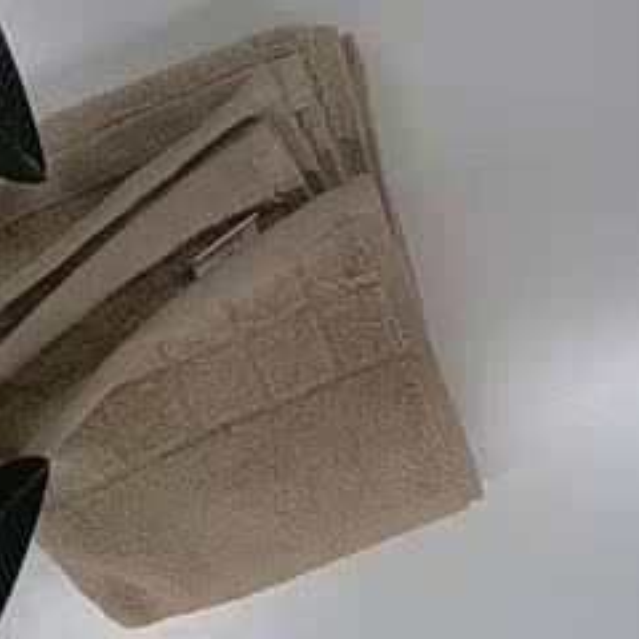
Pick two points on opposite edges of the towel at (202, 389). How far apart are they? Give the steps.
Physical size ≈ 21.4 cm
Opposite edges: (89, 102), (278, 580)
Size in the image = sqrt((278 - 89)^2 + (580 - 102)^2) = 514 px
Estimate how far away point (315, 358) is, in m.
0.231
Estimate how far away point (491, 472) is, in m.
0.290
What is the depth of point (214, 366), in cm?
22.8
